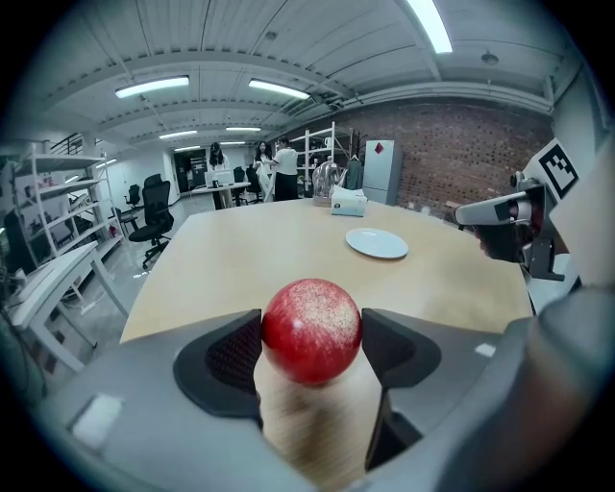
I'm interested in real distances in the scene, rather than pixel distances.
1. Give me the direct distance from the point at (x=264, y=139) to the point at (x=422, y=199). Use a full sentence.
Measured point to point, the point at (x=264, y=139) and the point at (x=422, y=199) are 5.66 m apart.
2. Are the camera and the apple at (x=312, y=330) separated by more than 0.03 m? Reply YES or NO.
YES.
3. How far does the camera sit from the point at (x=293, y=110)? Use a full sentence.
The distance from the camera to the point at (x=293, y=110) is 3.12 m.
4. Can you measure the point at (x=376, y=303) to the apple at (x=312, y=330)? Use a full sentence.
A straight line from the point at (x=376, y=303) to the apple at (x=312, y=330) would be 0.15 m long.
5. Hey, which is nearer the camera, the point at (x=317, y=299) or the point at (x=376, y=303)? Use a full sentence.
In this photo, of the point at (x=317, y=299) and the point at (x=376, y=303), the one closer to the camera is the point at (x=317, y=299).
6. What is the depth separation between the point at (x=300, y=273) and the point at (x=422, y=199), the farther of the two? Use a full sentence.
The offset in depth of the point at (x=422, y=199) relative to the point at (x=300, y=273) is 1.99 m.
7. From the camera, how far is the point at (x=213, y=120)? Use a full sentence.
As far as I can tell, the point at (x=213, y=120) is 3.33 m from the camera.
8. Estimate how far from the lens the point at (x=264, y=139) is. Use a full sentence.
In camera coordinates, the point at (x=264, y=139) has a depth of 4.86 m.
